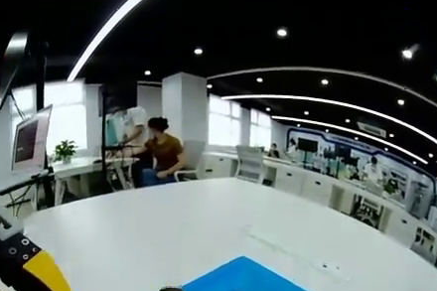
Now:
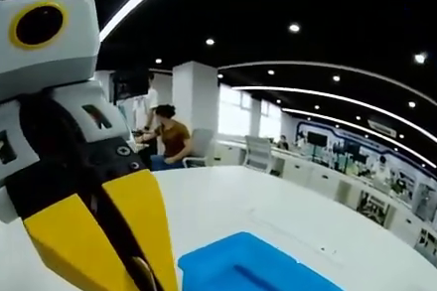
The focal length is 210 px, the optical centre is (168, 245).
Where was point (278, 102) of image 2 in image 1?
[267, 110]
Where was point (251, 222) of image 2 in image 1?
[248, 241]
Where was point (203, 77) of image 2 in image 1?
[192, 88]
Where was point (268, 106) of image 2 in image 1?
[258, 115]
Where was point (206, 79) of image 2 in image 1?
[195, 90]
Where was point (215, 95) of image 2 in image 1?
[204, 106]
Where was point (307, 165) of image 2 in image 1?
[299, 172]
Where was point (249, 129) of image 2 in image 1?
[240, 139]
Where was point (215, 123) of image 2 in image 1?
[205, 134]
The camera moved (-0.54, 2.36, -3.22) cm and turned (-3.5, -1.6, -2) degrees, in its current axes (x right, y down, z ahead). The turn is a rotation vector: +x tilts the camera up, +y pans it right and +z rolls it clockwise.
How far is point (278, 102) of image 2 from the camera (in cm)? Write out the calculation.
Same point in image 1: (267, 110)
Lens distortion: too large to triangulate
Depth ~ 446.6 cm
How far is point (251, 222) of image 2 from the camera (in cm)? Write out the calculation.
Same point in image 1: (248, 241)
Lens distortion: too large to triangulate
Depth ~ 43.1 cm
